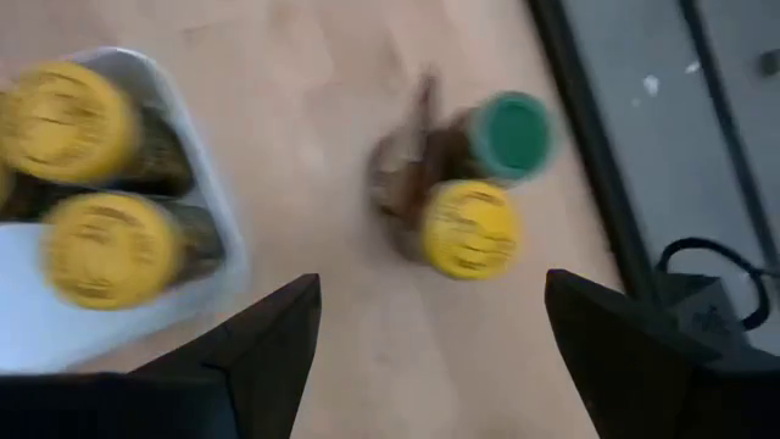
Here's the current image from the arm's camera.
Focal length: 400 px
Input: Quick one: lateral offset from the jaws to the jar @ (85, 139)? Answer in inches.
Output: The left-right offset of the jar @ (85, 139) with respect to the end effector is 5.2 in to the left.
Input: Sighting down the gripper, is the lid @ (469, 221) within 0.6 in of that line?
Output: No.
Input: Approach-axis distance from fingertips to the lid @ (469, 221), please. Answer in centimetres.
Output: The remaining forward travel before the fingers are even with the lid @ (469, 221) is 7.4 cm.
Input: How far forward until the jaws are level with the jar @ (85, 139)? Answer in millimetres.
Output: Depth-wise, along the approach, the jar @ (85, 139) lies in front of the fingers by 61 mm.
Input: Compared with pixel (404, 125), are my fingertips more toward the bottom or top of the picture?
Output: The fingertips are closer to the bottom edge than pixel (404, 125).
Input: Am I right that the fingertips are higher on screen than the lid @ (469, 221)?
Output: No.
